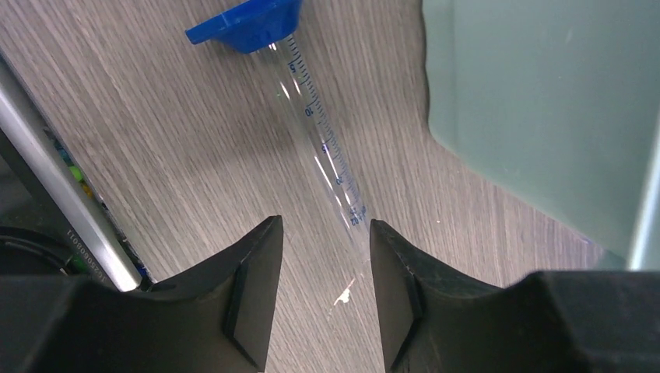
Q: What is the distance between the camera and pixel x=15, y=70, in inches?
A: 5.6
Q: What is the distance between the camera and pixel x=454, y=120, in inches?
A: 6.4
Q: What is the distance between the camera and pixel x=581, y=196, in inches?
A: 4.0
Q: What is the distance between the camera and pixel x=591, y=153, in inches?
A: 3.7
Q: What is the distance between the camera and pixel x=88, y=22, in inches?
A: 5.6
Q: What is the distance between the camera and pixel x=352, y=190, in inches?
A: 8.1
